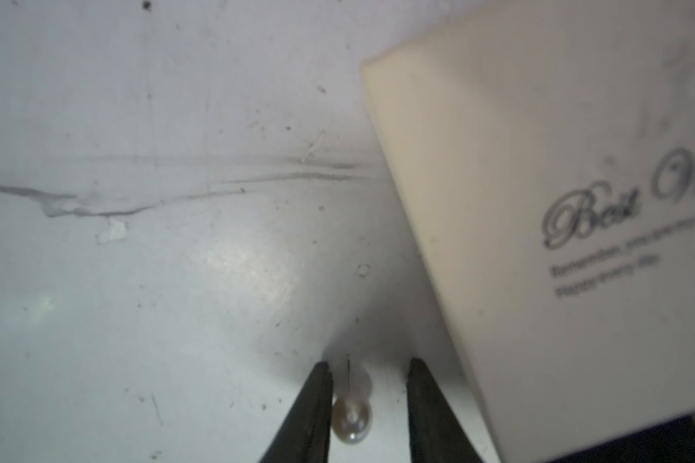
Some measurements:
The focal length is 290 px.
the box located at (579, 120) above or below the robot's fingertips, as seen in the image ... above
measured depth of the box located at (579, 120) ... 1.8 inches
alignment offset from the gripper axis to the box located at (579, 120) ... 1.3 inches to the right; 3.1 inches up
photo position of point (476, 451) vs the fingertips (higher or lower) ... lower
